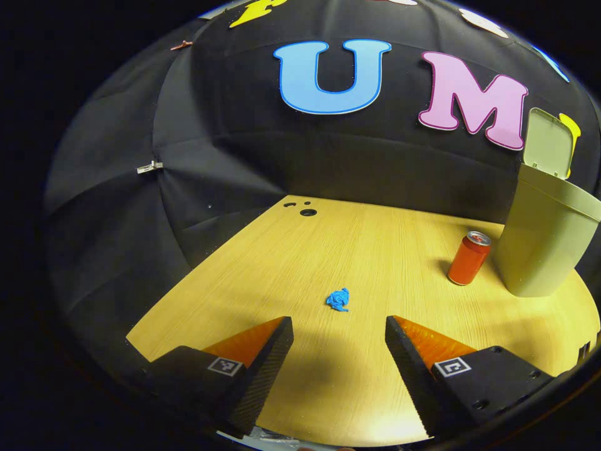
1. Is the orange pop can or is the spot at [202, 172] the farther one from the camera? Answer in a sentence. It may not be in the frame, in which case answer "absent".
The spot at [202, 172], it's more distant.
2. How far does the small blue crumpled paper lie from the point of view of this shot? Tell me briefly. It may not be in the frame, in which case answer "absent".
Around 0.307 m.
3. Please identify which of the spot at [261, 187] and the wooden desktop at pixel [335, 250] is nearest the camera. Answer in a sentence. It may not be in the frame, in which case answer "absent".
It looks like the wooden desktop at pixel [335, 250] is nearer.
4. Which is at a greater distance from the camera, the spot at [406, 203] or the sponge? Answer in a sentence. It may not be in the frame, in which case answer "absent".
absent
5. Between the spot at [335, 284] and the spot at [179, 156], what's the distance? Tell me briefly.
~0.706 m
